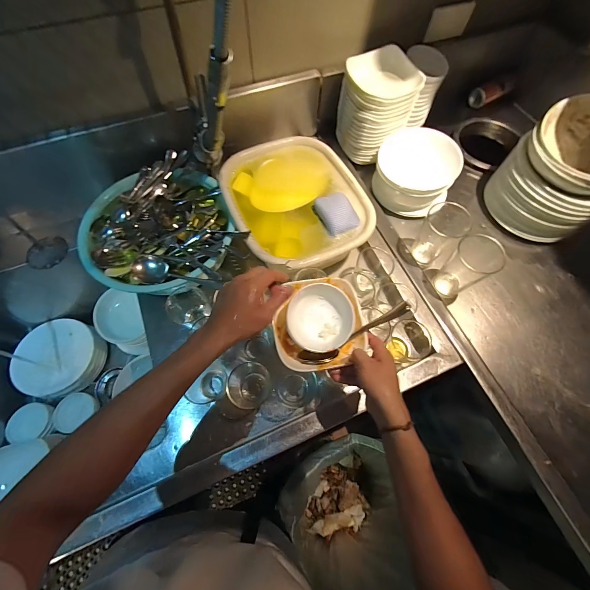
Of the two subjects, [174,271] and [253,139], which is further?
[253,139]

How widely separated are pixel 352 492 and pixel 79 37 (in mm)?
1403

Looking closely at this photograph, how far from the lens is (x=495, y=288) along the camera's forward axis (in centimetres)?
66.9

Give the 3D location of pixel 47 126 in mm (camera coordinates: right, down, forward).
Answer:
(-493, -336, 568)

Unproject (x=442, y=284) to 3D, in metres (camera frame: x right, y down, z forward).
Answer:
(0.345, -0.026, 0.666)

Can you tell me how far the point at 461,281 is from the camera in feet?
2.142

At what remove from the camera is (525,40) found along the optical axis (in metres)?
0.814

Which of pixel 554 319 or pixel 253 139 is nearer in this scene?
pixel 554 319

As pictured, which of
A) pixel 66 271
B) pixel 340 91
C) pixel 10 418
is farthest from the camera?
pixel 66 271

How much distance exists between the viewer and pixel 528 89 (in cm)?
86.3

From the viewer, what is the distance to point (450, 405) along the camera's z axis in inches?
38.68

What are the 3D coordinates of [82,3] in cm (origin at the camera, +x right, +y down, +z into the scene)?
(-34.3, -46.9, 46.0)

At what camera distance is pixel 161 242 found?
23.64 inches

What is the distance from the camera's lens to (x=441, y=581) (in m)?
0.323

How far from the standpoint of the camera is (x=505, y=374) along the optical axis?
59.0cm

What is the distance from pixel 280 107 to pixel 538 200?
0.645m

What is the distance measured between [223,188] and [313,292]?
1.084 ft

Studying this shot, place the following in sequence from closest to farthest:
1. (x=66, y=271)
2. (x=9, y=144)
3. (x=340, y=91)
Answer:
(x=9, y=144), (x=340, y=91), (x=66, y=271)

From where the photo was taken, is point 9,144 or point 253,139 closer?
point 9,144

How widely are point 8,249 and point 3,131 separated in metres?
0.293

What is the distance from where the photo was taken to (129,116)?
0.621 metres

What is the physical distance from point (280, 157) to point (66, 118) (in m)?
0.439

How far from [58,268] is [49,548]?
3.087 feet
